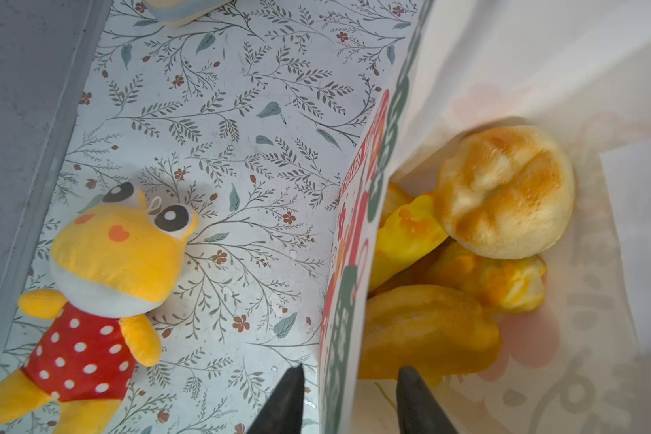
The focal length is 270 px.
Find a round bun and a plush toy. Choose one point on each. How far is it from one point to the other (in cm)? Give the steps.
Round bun: pixel (505, 188), depth ≈ 14.3 cm
Plush toy: pixel (118, 249), depth ≈ 23.2 cm
Gap in the image plane ≈ 28.7 cm
Depth gap = 23.2 − 14.3 = 8.9 cm
Straight-line distance = √(gap in the image plane² + depth gap²) = √(28.7² + 8.9²) = 30.0 cm
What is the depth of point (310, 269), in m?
0.323
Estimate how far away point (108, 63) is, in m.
0.331
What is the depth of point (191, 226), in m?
0.274
